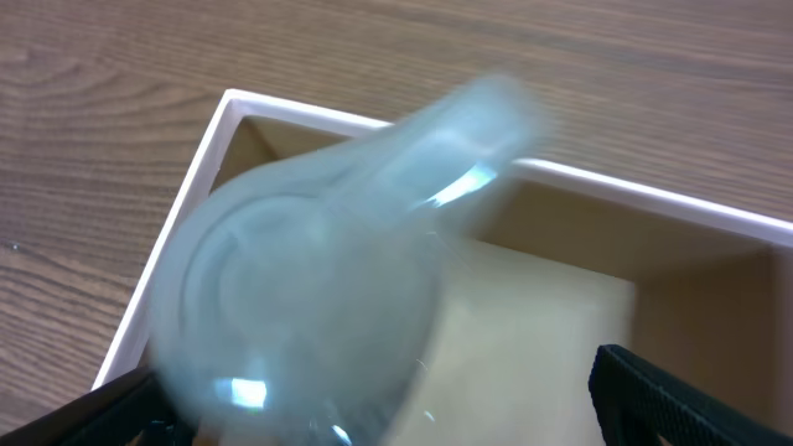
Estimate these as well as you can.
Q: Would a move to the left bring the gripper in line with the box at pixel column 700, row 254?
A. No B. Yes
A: A
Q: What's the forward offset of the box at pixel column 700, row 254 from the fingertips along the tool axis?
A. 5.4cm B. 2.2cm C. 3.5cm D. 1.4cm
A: A
